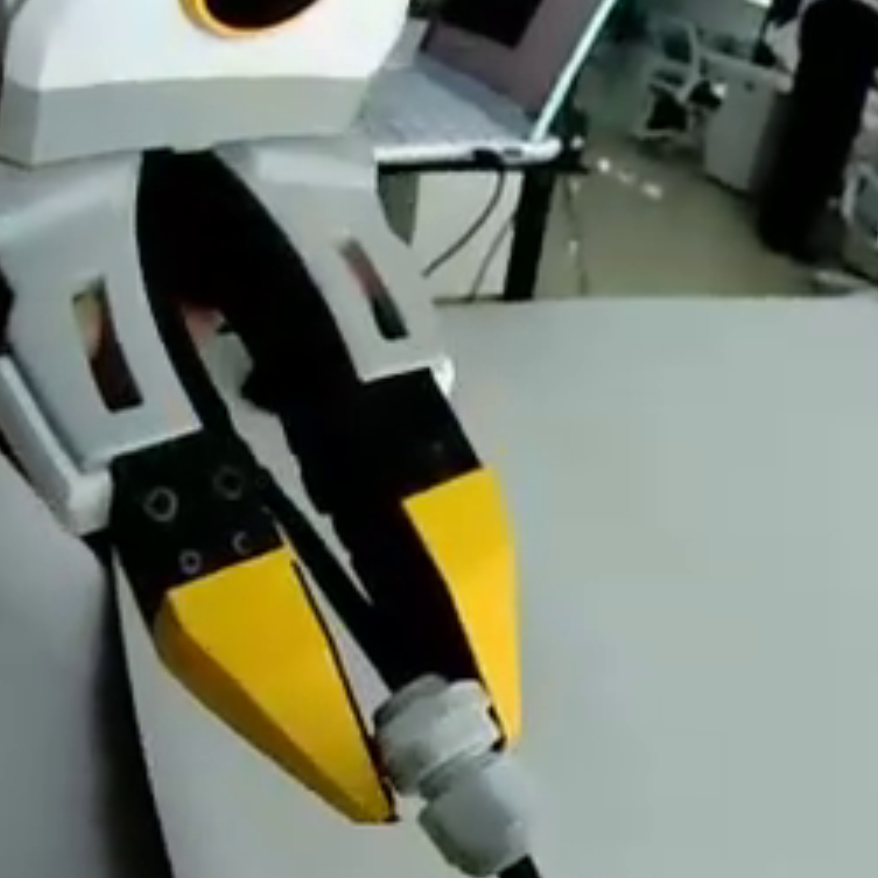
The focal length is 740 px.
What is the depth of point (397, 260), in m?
0.144
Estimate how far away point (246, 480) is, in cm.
11.3
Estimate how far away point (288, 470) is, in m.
0.424
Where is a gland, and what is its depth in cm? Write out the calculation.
Position in the image: (442, 732)
Opposite edges: (410, 682), (504, 870)
Apparent size = sqrt((504 - 410)^2 + (870 - 682)^2) = 210 px
Actual size: about 3.4 cm
Depth = focal length * actual size / apparent size = 740 * 3.4 / 210 = 12.0 cm
